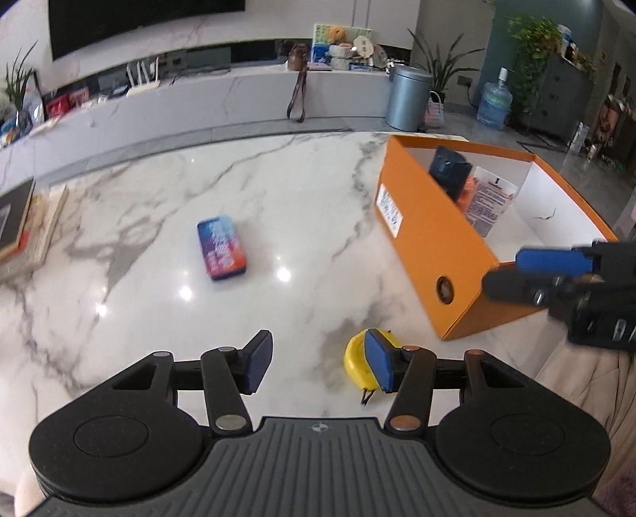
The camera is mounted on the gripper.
how far between the spot at (206, 166) and the spot at (468, 120)
Report lengths in mm. Say it as you would aloud. Two thousand four hundred two millimetres.
Tell me how far it is between the spot at (200, 49) and the spot at (428, 269). Report lengths in mm. Say it as you would aloud. One thousand eight hundred ninety-one millimetres.
Camera distance of the spot at (428, 269)? Report lengths in mm. Say it as you would aloud. Two hundred ninety millimetres.
From this vantage point, how far off is the spot at (200, 49)? Report lengths in mm. Say it as you would aloud. One thousand three hundred forty-nine millimetres.
Compute the depth of the spot at (246, 167) in camera coordinates. Report lengths in mm. Say it as you would aloud. Four hundred sixty-nine millimetres.
